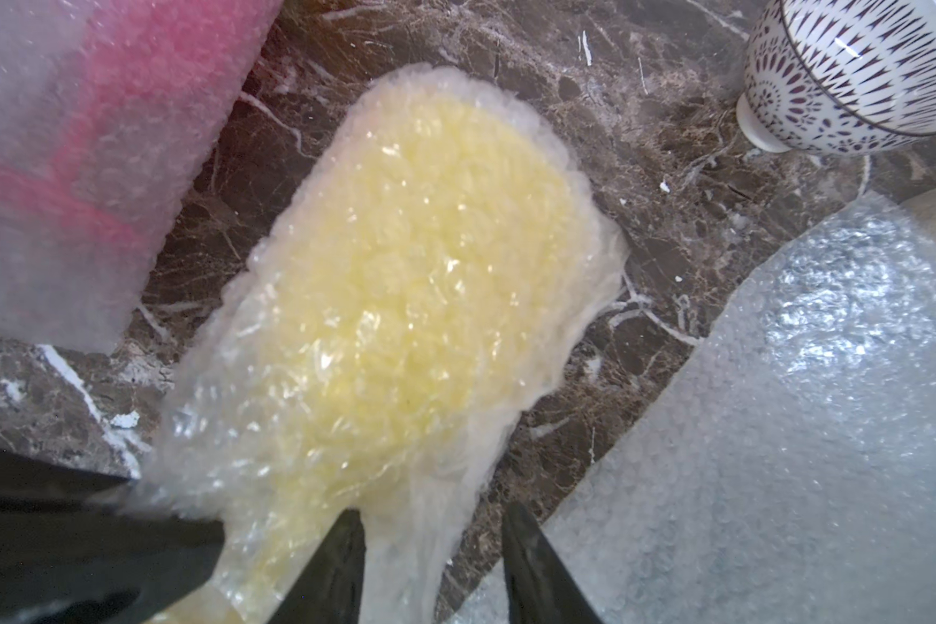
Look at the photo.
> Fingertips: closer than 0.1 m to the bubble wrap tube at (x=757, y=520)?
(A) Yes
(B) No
B
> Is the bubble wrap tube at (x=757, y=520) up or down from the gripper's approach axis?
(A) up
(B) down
B
